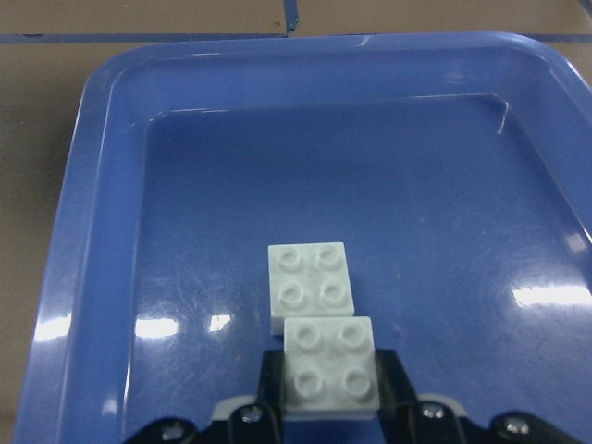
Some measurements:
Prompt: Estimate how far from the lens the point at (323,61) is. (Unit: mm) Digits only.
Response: 242

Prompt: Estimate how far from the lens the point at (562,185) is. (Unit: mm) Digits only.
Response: 225

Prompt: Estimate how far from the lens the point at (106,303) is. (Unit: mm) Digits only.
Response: 169

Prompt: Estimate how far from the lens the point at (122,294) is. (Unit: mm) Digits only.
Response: 180

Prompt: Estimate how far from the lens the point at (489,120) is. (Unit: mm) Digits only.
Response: 255

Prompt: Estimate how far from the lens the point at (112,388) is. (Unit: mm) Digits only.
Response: 158

